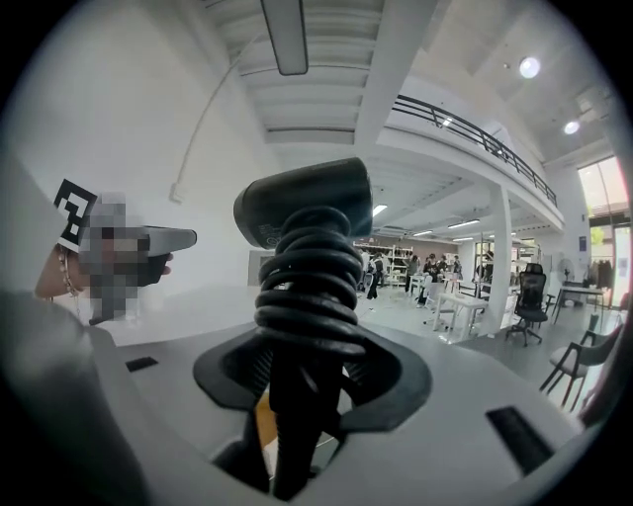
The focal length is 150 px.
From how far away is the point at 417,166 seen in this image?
1958 millimetres

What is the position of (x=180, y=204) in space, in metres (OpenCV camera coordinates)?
(-0.768, -0.264, 0.664)

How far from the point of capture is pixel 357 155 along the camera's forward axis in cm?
174.6

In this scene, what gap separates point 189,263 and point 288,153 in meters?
2.082

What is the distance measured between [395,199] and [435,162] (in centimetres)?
196.2

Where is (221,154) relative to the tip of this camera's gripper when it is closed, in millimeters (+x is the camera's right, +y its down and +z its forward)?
(-712, -785, 813)

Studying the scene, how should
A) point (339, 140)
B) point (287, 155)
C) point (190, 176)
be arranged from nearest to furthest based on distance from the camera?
point (190, 176)
point (339, 140)
point (287, 155)

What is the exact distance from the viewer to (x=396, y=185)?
270.3 cm

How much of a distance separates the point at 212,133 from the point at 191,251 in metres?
0.824

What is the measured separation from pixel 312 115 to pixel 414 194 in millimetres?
2808

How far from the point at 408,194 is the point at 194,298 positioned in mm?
3941

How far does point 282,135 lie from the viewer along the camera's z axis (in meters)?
1.596

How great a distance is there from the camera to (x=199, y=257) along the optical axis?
2.839ft

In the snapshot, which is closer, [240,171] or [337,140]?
[240,171]

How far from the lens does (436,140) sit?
1.347 meters

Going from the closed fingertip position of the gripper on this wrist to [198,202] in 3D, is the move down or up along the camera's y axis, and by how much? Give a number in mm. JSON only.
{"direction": "up", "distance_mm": 366}

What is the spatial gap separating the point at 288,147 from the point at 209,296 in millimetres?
2142

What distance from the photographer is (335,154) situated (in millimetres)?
2035

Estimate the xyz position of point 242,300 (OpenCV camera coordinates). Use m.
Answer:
(-0.446, 0.314, 0.847)

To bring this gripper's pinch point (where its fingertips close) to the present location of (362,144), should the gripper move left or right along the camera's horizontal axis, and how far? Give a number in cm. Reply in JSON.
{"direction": "right", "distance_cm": 55.7}

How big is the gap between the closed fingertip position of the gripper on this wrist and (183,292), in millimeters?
1029

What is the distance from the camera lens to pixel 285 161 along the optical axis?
2.303 meters

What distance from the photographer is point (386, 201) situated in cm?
355.2

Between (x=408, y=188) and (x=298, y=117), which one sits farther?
(x=408, y=188)

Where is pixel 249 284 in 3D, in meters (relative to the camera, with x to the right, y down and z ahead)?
(-0.747, 0.388, 1.610)

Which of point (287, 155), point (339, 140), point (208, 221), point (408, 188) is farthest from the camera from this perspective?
point (408, 188)

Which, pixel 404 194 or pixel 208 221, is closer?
pixel 208 221
